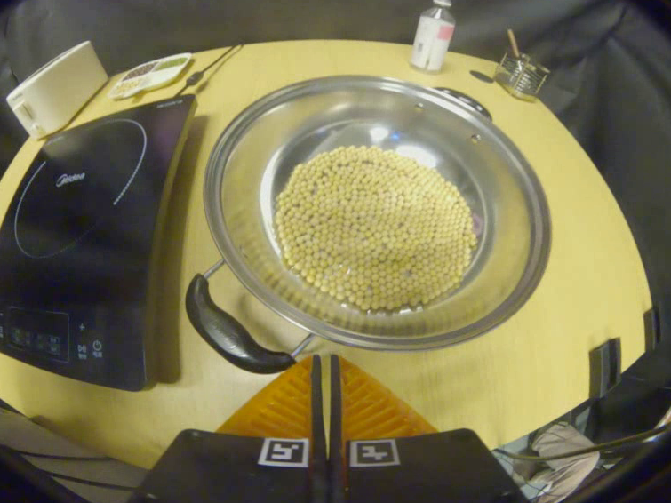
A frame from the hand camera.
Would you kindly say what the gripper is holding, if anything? It doesn't appear to be holding anything.
Please tell me the depth of the spot at pixel (347,227) as seen from the camera. (Unit: millimetres) Tell me briefly. Roughly 258mm.
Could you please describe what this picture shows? A gripper with orange fingertips faces a round, light wood-coloured table holding a wide metal pan of small, round, pale yellow beans, with a black cooktop, a white appliance, a bottle and a few other items around it.
Tell me the distance between the camera and the black induction cooktop seen at (84,228). (Unit: millimetres) Tell me briefly. 177mm, roughly.
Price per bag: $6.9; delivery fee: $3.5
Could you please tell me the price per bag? $6.9
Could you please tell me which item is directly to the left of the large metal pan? The black cooktop
